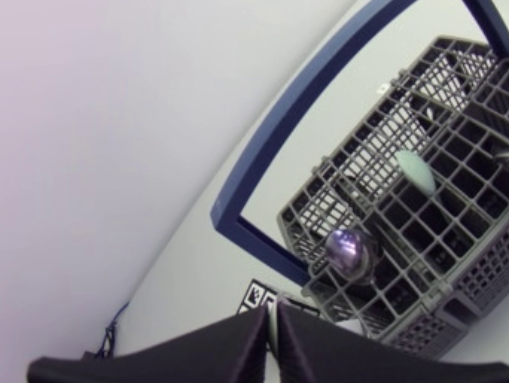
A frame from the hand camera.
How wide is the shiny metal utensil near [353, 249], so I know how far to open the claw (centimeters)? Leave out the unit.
3.2
